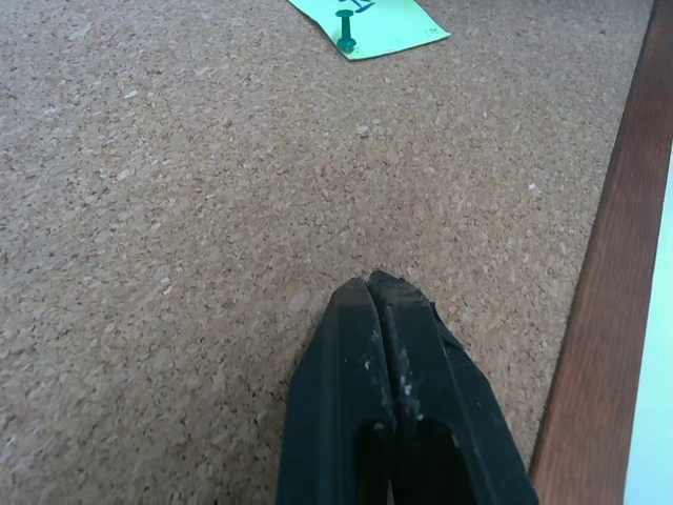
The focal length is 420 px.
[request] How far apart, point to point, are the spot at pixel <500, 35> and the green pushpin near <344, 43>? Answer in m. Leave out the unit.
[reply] 0.074
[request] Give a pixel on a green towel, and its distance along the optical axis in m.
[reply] Can't see any green towel
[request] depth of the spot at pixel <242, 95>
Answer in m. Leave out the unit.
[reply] 0.140
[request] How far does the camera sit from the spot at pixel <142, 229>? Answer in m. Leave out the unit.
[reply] 0.109
